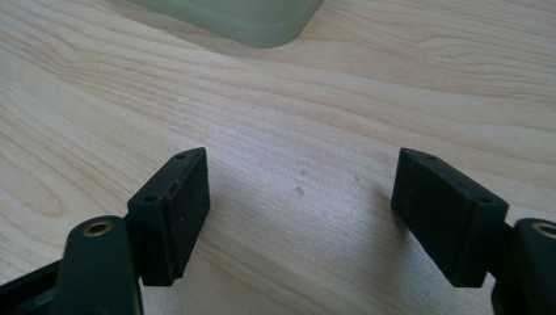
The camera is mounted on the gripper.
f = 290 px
Input: How far back from the lens is pixel (46, 247), in inches? Answer in JSON.
Output: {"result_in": 3.9}
Input: How far back from the lens is pixel (550, 148), in inches? Answer in JSON.
Output: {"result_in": 4.6}
Input: How far back from the lens is pixel (401, 139), in inches? Answer in JSON.
Output: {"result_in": 4.7}
Input: How far back from the lens is pixel (243, 62), in inches? Answer in JSON.
Output: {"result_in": 5.5}
Input: How far back from the lens is pixel (319, 211), in inches? Answer in JSON.
Output: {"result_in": 4.1}
Input: How far back from the lens is pixel (383, 37), in inches? Answer in JSON.
Output: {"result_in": 5.9}
